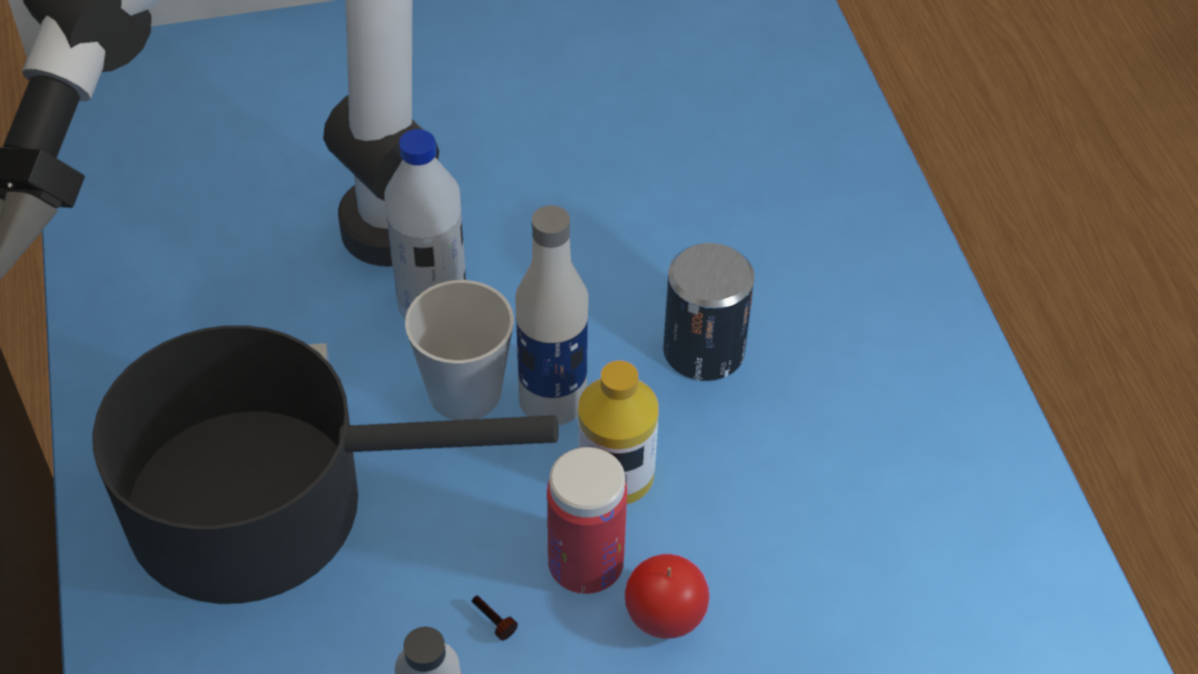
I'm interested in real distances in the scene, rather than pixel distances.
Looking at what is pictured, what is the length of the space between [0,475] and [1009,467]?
1.195 m

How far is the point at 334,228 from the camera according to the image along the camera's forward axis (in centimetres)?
164.8

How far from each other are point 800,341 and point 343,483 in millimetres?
448

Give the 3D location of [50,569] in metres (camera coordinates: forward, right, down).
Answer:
(2.250, -0.717, 0.304)

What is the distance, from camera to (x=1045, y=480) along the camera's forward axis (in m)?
1.474

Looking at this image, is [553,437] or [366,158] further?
[366,158]

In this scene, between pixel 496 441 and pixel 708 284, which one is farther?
pixel 708 284

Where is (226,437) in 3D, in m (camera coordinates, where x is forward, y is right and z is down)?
(1.486, -0.321, 0.087)

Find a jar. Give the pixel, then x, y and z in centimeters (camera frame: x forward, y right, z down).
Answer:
(586, 520), at (131.2, -1.0, 13.9)

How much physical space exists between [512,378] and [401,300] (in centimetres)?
12.5

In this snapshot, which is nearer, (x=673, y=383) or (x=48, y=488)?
(x=673, y=383)

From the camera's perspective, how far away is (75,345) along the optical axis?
1.553m

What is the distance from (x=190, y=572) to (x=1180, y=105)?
2.315 metres

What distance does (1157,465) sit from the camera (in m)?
2.608

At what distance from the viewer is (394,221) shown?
1.476 m

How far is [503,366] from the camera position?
146.9 centimetres

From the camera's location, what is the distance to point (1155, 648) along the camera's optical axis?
1373 mm

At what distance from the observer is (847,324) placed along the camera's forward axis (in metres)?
1.582
